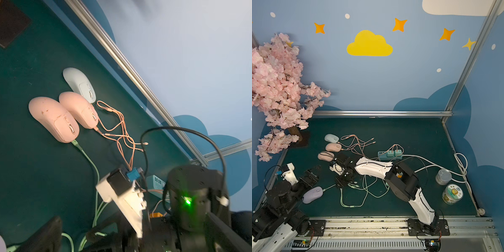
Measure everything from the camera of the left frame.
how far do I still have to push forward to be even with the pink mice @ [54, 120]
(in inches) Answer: 7.8
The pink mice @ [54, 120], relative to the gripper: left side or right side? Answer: left
